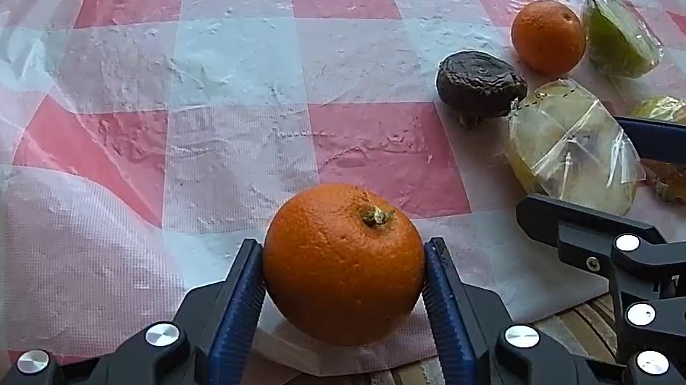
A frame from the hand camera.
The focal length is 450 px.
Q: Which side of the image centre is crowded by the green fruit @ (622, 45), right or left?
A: right
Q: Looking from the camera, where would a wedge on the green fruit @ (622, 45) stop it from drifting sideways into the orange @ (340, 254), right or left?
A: left
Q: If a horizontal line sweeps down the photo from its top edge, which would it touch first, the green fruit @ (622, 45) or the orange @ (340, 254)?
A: the green fruit
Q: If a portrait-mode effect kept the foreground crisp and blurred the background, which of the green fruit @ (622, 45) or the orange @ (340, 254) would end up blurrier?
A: the green fruit
